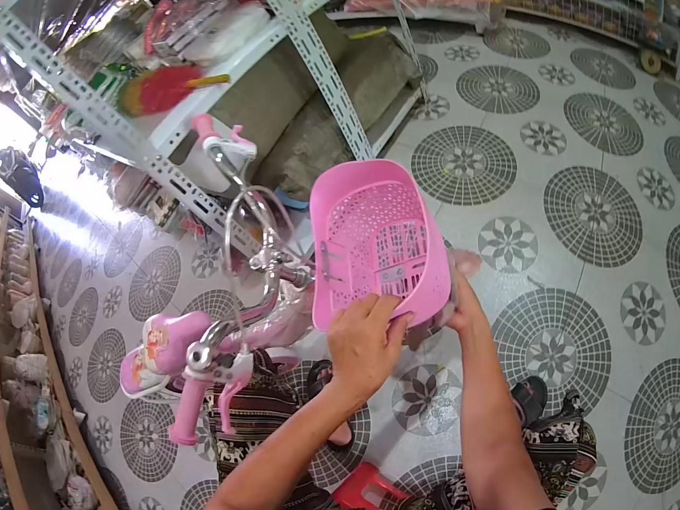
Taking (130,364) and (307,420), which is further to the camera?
(130,364)

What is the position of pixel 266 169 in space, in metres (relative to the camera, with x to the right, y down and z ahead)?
(-0.210, -0.250, 0.925)

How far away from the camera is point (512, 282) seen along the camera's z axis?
84.4 cm

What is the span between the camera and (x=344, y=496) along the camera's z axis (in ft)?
1.711

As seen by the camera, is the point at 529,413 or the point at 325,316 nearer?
the point at 325,316

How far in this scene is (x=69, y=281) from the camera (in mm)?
1798

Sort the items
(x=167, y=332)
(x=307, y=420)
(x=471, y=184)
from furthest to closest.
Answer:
(x=471, y=184) > (x=167, y=332) > (x=307, y=420)

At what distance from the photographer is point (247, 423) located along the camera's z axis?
454mm

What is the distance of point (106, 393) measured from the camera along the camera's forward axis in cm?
116.5

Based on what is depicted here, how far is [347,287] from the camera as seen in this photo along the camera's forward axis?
1.711 ft

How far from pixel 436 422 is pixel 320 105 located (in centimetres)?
96.2

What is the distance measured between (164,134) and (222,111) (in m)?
0.240

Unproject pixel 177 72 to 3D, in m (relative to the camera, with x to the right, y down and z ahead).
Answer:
(-0.348, -0.419, 0.592)

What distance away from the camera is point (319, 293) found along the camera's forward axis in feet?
1.548

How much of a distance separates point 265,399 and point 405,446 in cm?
46.9

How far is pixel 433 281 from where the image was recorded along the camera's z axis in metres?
0.502

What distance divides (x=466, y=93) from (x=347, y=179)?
1.116 metres

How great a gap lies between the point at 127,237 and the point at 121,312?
533 mm

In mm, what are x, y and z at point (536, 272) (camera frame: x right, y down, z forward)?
(569, 42, 830)

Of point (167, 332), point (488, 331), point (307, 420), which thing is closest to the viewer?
point (307, 420)

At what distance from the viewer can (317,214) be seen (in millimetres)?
521

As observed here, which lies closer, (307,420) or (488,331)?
(307,420)

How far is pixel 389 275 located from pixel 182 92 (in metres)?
0.581
